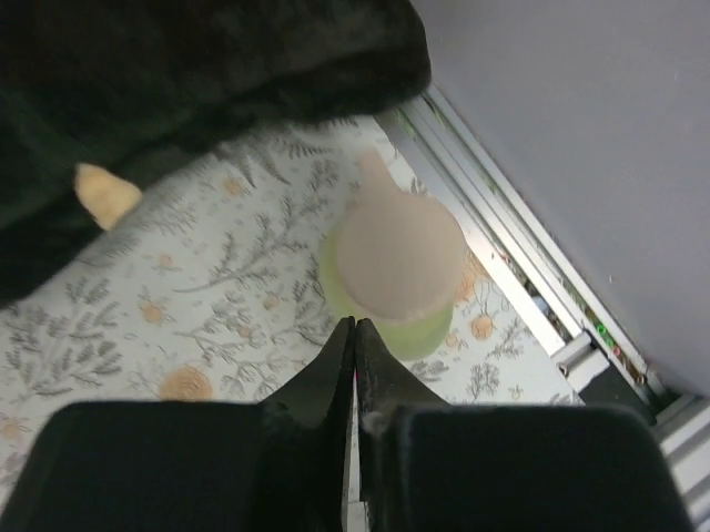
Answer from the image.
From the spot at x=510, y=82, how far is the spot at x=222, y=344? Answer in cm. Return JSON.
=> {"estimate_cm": 28.8}
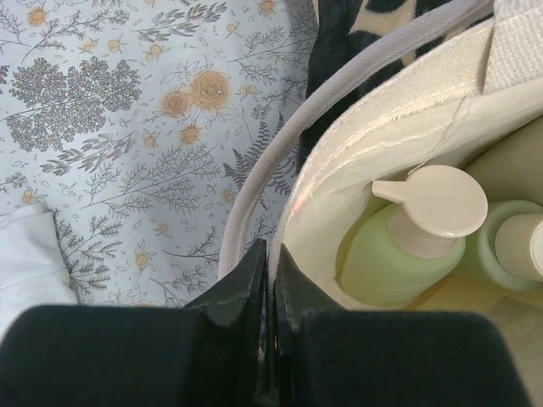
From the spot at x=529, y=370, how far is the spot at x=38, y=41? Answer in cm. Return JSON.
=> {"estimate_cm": 54.6}
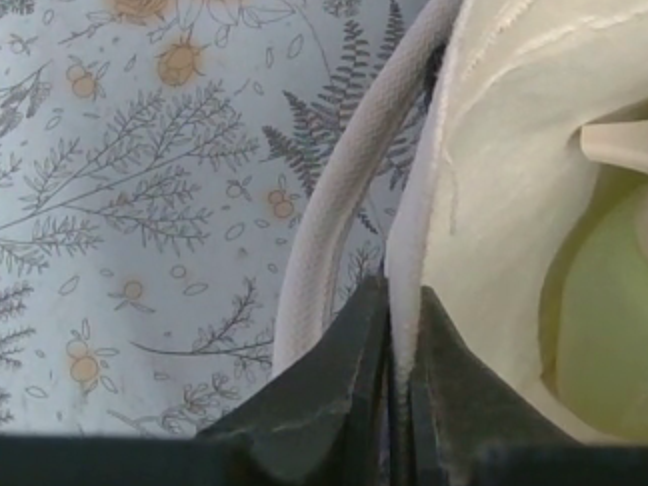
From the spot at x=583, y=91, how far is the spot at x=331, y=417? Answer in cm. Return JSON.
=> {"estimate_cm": 11.5}
